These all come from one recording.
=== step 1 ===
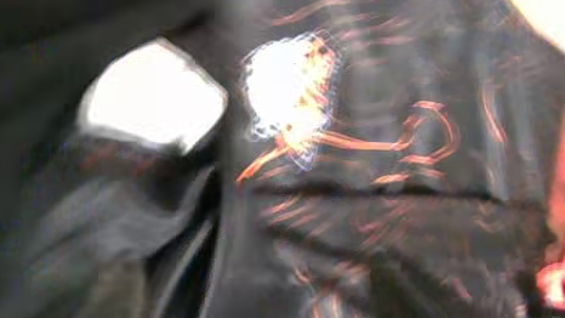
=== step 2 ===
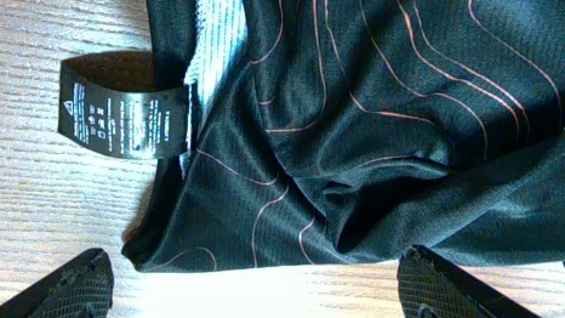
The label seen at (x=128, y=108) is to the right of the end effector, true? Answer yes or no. no
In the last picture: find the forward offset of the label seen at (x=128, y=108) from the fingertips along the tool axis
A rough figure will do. about 5 cm
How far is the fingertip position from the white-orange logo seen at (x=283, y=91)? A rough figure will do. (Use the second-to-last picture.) about 13 cm
